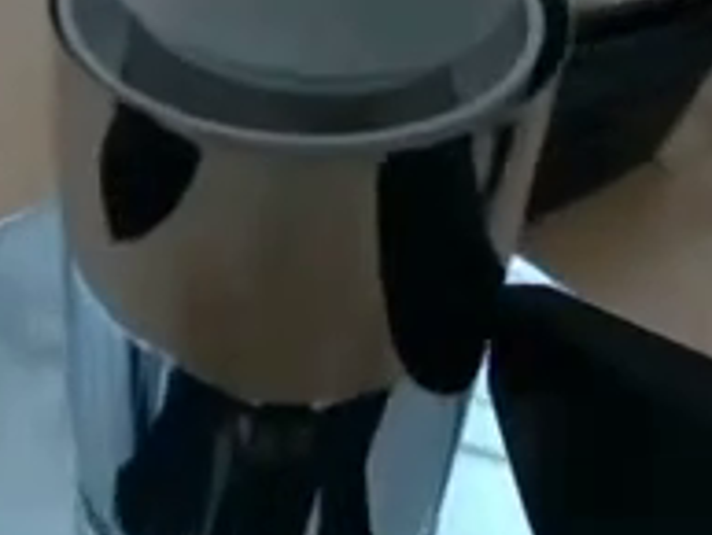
Depth reading at the point at x=164, y=444? Roughly is fine.
=> Around 0.10 m
If I'm looking through this camera, how far away is the point at x=167, y=404? Roughly is fine.
=> Around 0.10 m
What's the z-distance of the point at x=230, y=123 from the camera? Roughly is fine.
=> Around 0.08 m
Checking: how far is the point at x=547, y=12 from my camera right now? Roughly is fine.
=> Around 0.09 m
Estimate the camera's range to the point at x=252, y=308. Roughly is fine.
=> Around 0.09 m
From this vantage point, how far off is the point at x=322, y=164? Roughly is fine.
=> Around 0.08 m
Compute the depth of the point at x=400, y=108 in camera coordinates. Roughly is fine.
=> Around 0.08 m
